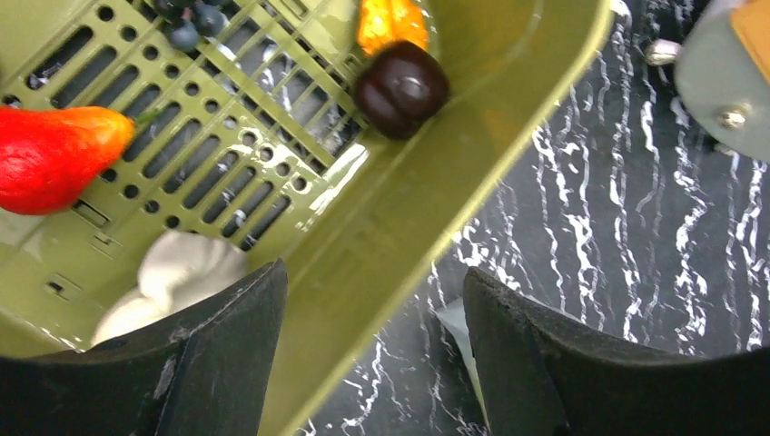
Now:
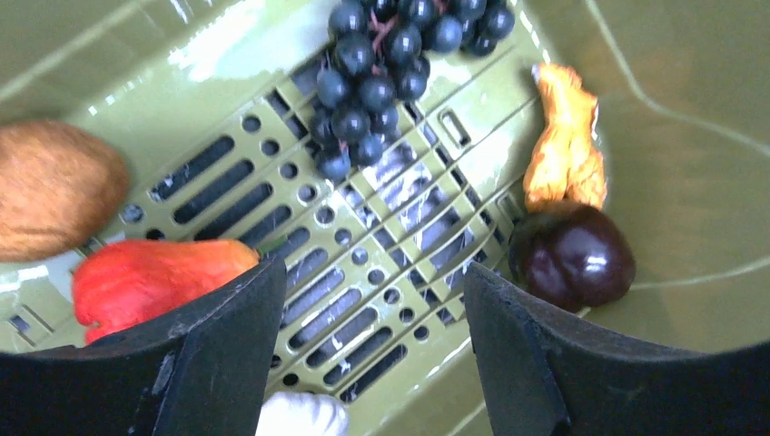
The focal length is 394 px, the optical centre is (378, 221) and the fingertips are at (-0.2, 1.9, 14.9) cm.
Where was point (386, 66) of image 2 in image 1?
out of view
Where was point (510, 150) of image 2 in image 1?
[347, 18]
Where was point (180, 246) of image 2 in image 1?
[53, 111]
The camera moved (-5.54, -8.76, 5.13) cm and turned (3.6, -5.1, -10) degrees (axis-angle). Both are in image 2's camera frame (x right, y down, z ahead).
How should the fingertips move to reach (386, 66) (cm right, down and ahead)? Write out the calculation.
In image 1: out of view, so can't triangulate
Depth ≈ 19.6 cm
Right of the camera = (x − centre x) × depth ÷ focal length = (386 − 378) × 19.6 ÷ 394 = 0.4 cm
Down from the camera = (y − centre y) × depth ÷ focal length = (66 − 221) × 19.6 ÷ 394 = -7.7 cm
From the fingertips = (right, down, depth) − fingertips = (0.4, -7.7, 19.6) − (-0.2, 1.9, 14.9) = (0.6, -9.6, 4.7) cm
If I closed now, would that point be between the fingertips? no
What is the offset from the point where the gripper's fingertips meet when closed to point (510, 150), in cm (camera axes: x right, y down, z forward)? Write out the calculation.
In image 1: (347, 18)
Lens distortion: small
Corrected for the turn = (347, 18) rotated by (-3.6, 5.1, 10) degrees = (415, 49)
Shift in y = 49 − 150 = -101 px
Pixels from centre = 49 − 221 = -172 px
Depth = (focal length × move down − pixels from centre × move ahead) ÷ shift = (394 × (-8.76) − (-172) × 5.13) ÷ (-101) = (-3451.44 − (-882.36)) ÷ (-101) = -2569.08 ÷ (-101) = 25.4 cm
Right of the camera = (x − centre x) × depth ÷ focal length = (510 − 378) × 25.4 ÷ 394 = 8.5 cm
Down from the camera = (y − centre y) × depth ÷ focal length = (150 − 221) × 25.4 ÷ 394 = -4.6 cm
From the fingertips = (right, down, depth) − fingertips = (8.5, -4.6, 25.4) − (-0.2, 1.9, 14.9) = (8.7, -6.5, 10.5) cm
If I closed now, would that point be between the fingertips? no
